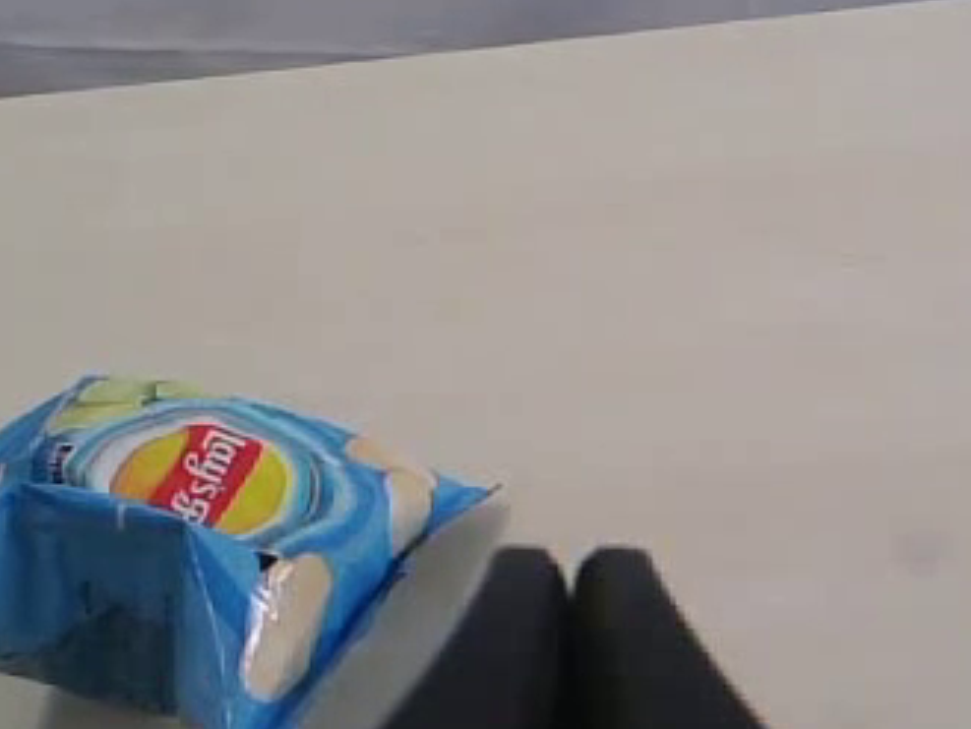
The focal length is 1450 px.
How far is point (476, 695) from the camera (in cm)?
9.0
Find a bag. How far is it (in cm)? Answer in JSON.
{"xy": [154, 556], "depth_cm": 30.4}
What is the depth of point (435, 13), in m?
0.96
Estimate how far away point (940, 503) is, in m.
0.39
